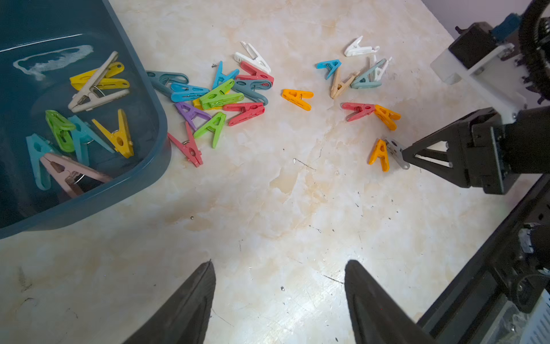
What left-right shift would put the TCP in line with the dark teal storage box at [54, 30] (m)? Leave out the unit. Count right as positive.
-0.272

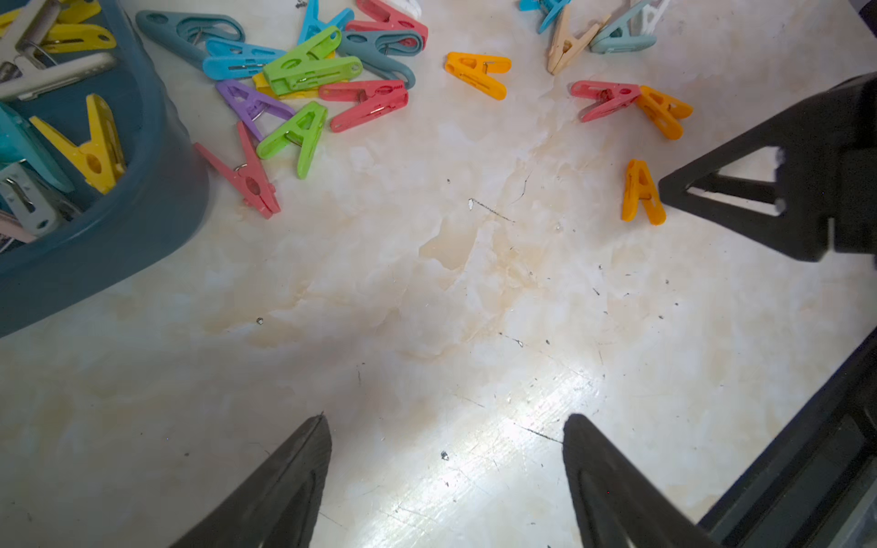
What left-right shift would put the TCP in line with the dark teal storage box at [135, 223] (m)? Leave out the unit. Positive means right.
-0.122

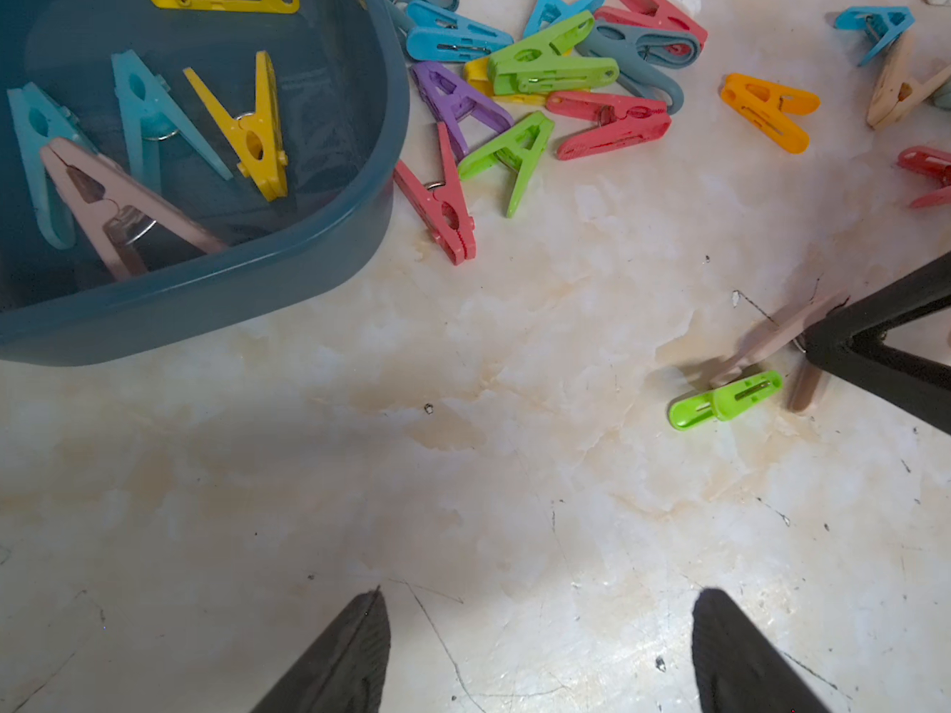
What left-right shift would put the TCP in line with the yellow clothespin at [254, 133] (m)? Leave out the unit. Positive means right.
-0.103

